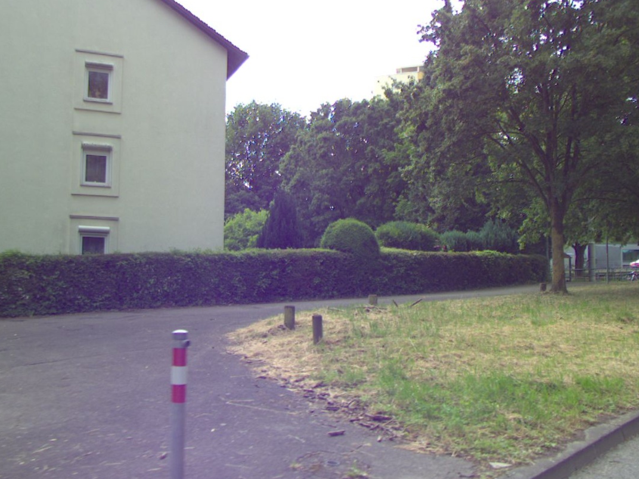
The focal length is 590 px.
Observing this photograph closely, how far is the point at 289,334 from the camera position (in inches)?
357

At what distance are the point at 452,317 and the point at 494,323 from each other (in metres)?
1.00

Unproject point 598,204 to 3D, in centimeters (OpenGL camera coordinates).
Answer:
(1153, 142, -2680)

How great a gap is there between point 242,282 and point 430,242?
38.1 feet

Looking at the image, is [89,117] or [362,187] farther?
[362,187]

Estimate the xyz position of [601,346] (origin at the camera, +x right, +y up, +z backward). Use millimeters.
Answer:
(3609, -1333, -8281)

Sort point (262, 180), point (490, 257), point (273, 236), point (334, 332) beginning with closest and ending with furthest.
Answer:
point (334, 332) → point (273, 236) → point (490, 257) → point (262, 180)

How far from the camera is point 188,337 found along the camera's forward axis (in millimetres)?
9253

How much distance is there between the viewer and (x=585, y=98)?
18.7m

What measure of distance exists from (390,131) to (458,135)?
89.1ft

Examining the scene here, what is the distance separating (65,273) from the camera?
1442 centimetres

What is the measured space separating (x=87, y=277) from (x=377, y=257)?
10.2 metres

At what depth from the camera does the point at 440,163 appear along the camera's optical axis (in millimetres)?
19481

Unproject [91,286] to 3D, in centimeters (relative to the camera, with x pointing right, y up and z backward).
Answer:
(-594, -119, -1476)

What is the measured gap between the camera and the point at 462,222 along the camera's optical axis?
34898 mm

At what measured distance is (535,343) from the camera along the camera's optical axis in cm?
815

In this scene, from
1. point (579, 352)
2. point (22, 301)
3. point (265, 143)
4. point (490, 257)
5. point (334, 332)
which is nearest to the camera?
point (579, 352)

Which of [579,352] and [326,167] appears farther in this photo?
[326,167]

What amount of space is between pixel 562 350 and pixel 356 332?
2565 mm

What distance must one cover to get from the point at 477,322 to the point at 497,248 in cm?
2138

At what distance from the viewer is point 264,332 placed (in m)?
9.36

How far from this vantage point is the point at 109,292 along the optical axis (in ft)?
49.6

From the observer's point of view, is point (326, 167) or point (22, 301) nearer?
point (22, 301)
